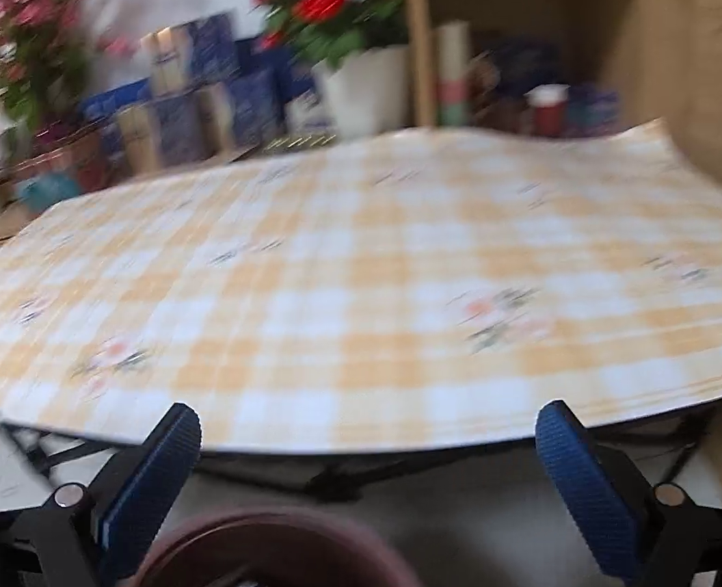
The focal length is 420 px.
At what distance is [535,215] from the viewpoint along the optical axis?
39.3cm

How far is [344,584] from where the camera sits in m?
0.349

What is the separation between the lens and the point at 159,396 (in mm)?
235

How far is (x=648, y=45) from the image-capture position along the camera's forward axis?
522 millimetres

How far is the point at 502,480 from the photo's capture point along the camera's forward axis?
2.173ft

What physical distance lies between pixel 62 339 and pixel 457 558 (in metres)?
0.611

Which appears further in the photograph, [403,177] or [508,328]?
[403,177]

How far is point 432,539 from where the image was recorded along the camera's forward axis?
23.22 inches

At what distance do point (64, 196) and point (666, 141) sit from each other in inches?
48.28

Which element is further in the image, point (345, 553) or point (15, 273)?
point (15, 273)

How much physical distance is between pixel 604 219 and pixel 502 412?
28.1cm

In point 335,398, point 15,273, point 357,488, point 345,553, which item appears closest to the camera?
point 335,398

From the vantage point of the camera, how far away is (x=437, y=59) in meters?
0.626

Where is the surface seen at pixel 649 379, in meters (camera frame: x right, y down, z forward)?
(0.170, 0.051, 0.203)

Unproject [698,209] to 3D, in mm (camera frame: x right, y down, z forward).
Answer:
(417, -104, 390)

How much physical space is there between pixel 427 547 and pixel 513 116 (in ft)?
2.520

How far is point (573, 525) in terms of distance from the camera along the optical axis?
55.8cm

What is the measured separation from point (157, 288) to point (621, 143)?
2.495 feet

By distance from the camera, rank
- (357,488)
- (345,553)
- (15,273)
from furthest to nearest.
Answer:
(15,273)
(357,488)
(345,553)

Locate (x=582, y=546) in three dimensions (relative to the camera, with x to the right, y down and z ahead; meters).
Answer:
(0.356, 0.411, 0.521)

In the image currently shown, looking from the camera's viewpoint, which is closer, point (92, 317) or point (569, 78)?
point (92, 317)

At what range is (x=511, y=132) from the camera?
717 millimetres

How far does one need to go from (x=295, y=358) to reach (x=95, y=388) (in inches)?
5.74
